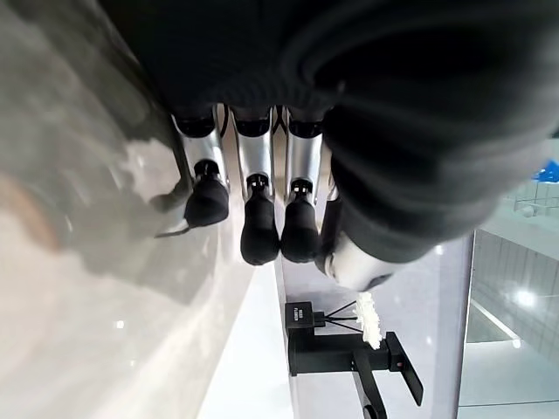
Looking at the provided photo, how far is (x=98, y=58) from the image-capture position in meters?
0.07

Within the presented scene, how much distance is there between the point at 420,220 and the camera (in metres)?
0.06

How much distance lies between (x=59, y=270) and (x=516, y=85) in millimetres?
96

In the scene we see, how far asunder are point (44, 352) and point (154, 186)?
0.06 metres

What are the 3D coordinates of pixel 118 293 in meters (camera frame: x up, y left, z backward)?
(-0.022, 0.054, -0.088)

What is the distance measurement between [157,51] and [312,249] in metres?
0.08

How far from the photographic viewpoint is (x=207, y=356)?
169mm

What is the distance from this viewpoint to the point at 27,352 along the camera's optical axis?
0.06m

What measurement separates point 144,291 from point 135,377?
3.4 centimetres

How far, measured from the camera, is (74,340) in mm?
75

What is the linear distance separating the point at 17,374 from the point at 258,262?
0.08m

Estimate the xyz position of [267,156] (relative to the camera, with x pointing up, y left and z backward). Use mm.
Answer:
(33, 8, -131)

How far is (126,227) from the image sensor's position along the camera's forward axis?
0.08 meters

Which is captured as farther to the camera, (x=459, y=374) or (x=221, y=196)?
(x=459, y=374)

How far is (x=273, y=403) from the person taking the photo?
15.56 inches

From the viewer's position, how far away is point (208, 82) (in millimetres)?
69

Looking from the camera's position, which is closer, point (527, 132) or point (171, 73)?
point (527, 132)

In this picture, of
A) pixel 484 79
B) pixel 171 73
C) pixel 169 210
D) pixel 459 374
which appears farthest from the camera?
pixel 459 374

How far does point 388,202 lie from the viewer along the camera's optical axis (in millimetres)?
64

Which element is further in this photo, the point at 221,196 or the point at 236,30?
the point at 221,196

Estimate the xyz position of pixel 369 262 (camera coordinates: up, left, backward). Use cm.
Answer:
(-1.2, -2.8, -9.0)

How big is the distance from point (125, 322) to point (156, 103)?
0.07m

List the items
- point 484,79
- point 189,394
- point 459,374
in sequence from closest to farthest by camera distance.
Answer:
1. point 484,79
2. point 189,394
3. point 459,374
